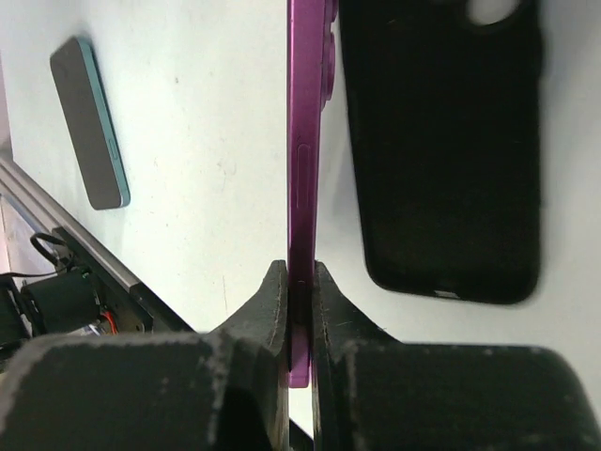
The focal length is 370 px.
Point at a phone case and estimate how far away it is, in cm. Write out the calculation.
Pixel: (451, 169)
Edges: (352, 151), (539, 151)
Apparent span = 539 - 352 = 187 px
Real span: about 7.8 cm
Depth = focal length * real span / apparent span = 370 * 7.8 / 187 = 15.4 cm
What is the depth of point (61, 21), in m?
0.334
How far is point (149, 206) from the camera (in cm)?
31.6
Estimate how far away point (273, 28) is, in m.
0.200
